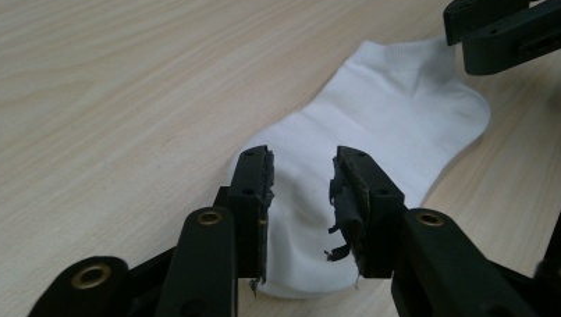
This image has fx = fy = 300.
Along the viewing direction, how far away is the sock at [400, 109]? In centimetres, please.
Approx. 19.1 centimetres.

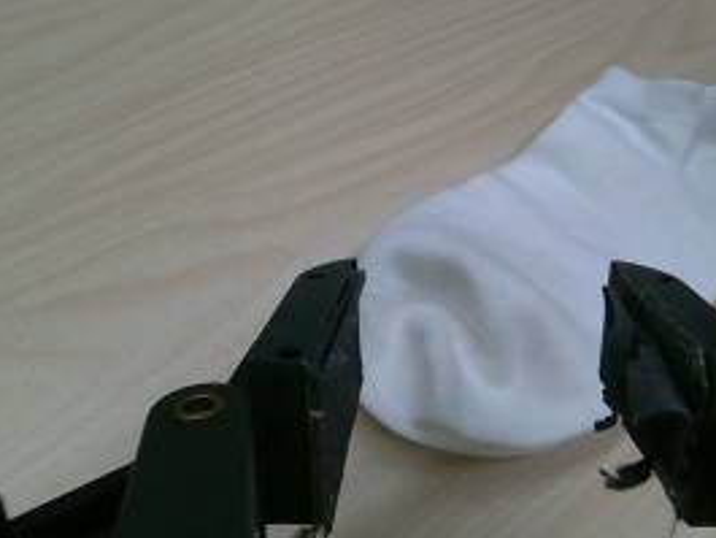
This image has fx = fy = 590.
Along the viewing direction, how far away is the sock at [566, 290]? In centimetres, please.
Approx. 15.7 centimetres.

